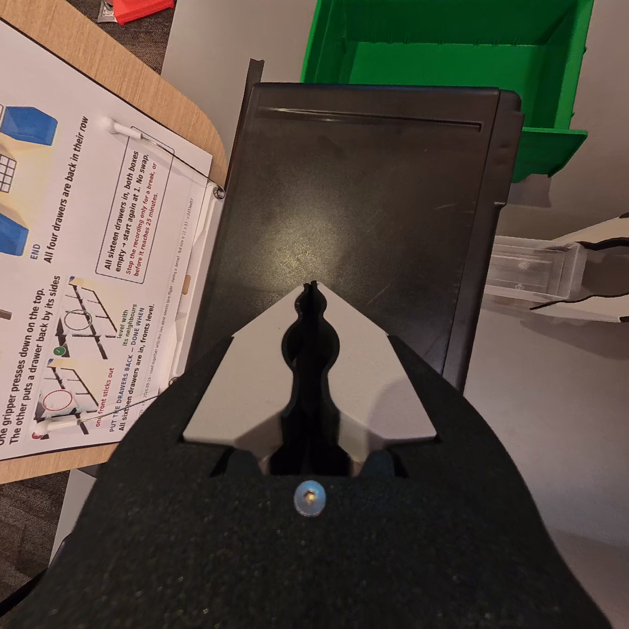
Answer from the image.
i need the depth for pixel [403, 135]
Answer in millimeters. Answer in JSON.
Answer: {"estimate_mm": 151}
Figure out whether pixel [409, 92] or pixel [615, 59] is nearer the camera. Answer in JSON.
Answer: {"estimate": "pixel [409, 92]"}
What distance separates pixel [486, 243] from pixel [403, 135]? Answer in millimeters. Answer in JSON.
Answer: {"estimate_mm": 77}
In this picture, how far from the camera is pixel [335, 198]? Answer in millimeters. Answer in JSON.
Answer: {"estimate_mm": 156}
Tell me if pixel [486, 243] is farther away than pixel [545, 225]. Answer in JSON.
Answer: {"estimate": false}
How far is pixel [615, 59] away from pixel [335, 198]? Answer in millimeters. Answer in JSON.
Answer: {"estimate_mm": 473}
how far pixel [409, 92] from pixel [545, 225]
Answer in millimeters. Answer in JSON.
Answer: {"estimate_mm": 294}
